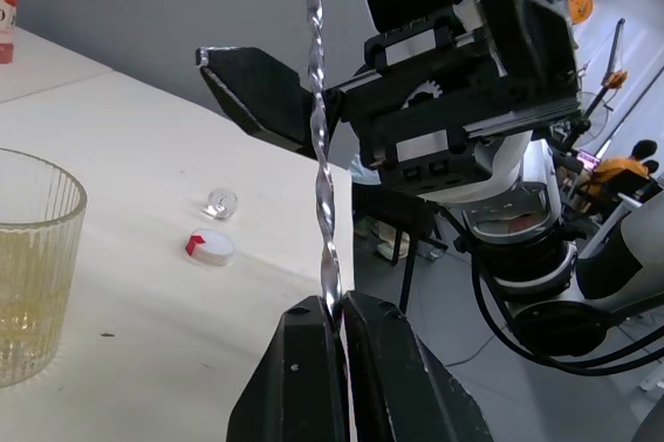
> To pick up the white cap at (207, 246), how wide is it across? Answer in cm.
about 3.9 centimeters
